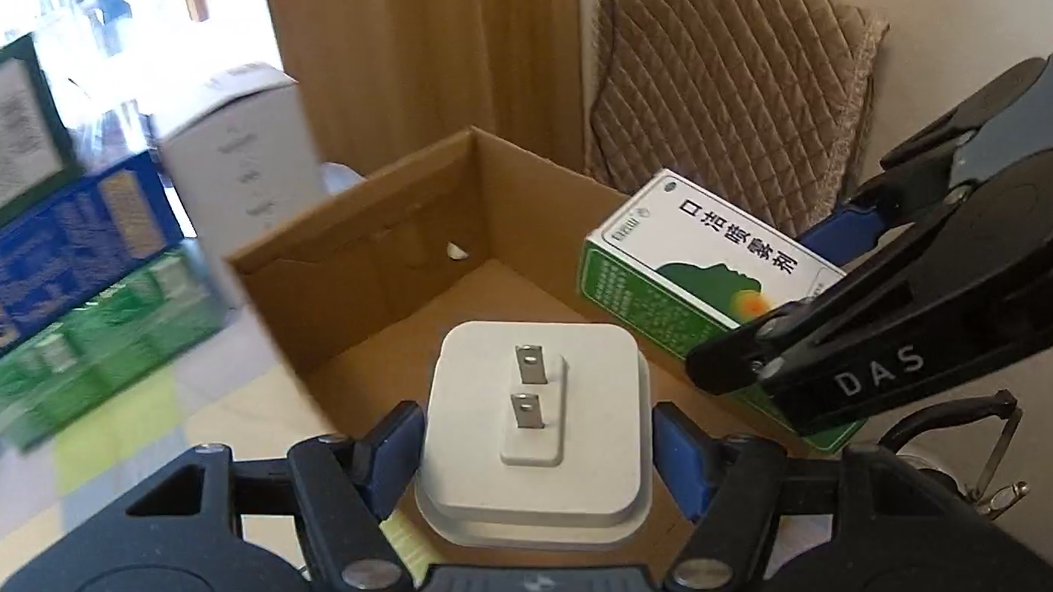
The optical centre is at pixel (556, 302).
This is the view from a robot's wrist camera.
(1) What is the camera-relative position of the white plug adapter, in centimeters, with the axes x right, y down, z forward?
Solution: [0.0, 3.1, 12.6]
